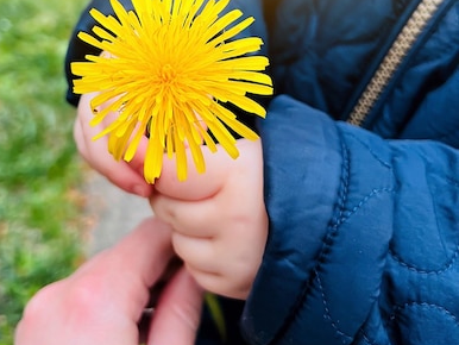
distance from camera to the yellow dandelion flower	239 mm
